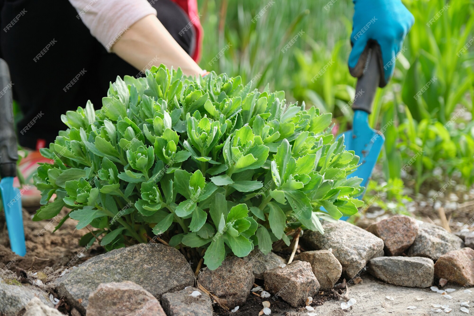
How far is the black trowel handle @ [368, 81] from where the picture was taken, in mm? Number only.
964
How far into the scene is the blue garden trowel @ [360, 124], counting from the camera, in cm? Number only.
96.8
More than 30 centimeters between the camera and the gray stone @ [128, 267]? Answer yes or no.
yes
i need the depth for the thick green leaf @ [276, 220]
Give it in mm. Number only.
693
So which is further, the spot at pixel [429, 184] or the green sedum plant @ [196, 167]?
spot at pixel [429, 184]
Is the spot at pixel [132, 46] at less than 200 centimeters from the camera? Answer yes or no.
yes
